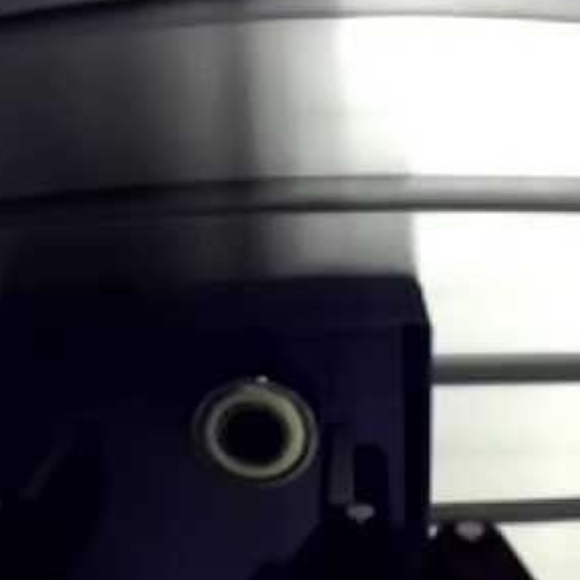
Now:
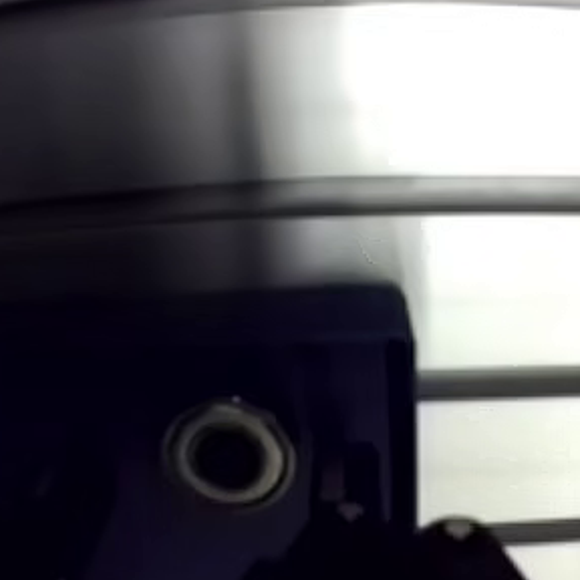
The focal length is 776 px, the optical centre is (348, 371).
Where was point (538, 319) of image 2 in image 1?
[543, 309]
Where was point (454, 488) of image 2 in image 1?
[462, 467]
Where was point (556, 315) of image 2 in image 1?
[560, 305]
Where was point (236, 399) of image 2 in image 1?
[262, 379]
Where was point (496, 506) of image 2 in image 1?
[501, 485]
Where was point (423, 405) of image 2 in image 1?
[437, 389]
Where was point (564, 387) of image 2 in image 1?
[567, 373]
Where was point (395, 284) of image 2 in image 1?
[410, 276]
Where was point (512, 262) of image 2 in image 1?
[520, 256]
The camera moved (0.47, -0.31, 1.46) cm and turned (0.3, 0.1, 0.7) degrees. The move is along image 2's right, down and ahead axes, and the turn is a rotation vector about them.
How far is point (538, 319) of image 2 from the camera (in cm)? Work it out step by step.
Match in image 1: (543, 309)
Lens distortion: small
With the camera's turn undone = (543, 309) rotated by (-0.3, -0.1, -0.7) degrees = (541, 311)
Disparity in y = 311 − 319 = -8 px, too small to triangulate
Depth by eye ≈ 19.0 cm
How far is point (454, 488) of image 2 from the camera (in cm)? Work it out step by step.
Match in image 1: (462, 467)
Lens distortion: small
With the camera's turn undone = (462, 467) rotated by (-0.3, -0.1, -0.7) degrees = (462, 470)
Disparity in y = 470 − 488 = -18 px
Pixels from centre = 470 − 371 = 99 px
Depth = (focal length × move down − pixels from centre × move ahead) ÷ disparity = (776 × (-0.31) − 99 × 1.46) ÷ (-18) = (-240.56 − 144.54) ÷ (-18) = -385.1 ÷ (-18) = 21.4 cm
